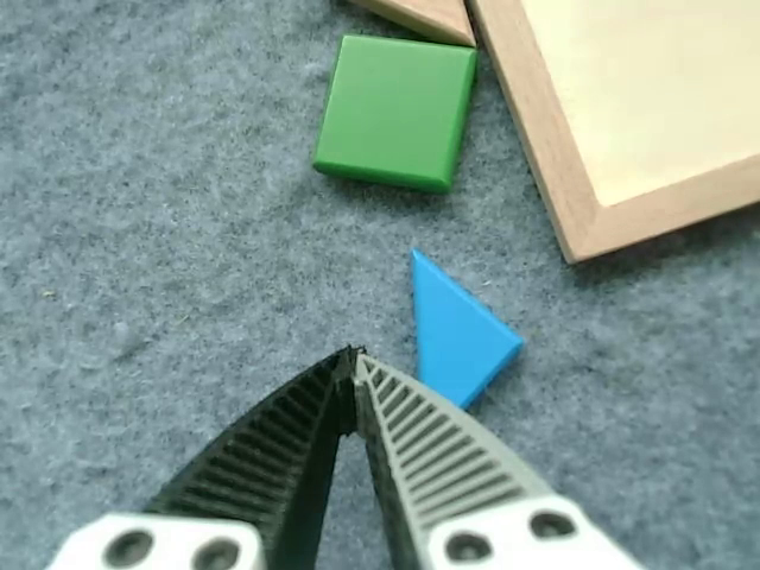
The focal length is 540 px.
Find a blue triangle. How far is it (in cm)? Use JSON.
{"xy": [457, 334], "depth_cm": 12.6}
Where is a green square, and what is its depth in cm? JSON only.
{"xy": [398, 109], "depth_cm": 13.2}
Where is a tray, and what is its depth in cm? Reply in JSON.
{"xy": [546, 178], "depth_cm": 12.6}
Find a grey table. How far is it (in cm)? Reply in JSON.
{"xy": [144, 238], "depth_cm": 15.2}
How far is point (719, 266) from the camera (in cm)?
12.6
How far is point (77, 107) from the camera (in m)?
0.158
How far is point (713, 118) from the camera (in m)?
0.126
